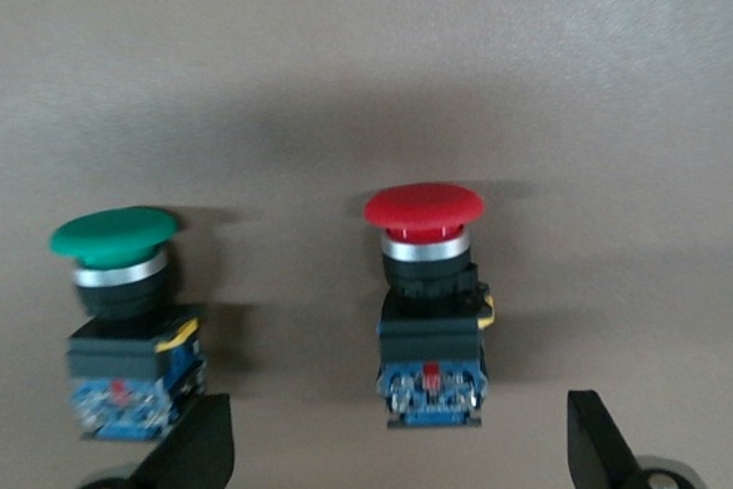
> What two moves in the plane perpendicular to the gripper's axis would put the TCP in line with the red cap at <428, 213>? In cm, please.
You'd move 0.8 centimetres right and 5.1 centimetres up.
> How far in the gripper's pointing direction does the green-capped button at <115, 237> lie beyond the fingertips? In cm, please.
Looks like 3.3 centimetres.
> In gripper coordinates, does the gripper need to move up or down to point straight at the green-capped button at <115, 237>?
Shift up.
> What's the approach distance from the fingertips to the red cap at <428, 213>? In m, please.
Around 0.023 metres forward.
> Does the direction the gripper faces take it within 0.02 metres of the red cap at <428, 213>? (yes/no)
no
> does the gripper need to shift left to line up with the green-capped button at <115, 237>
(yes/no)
yes
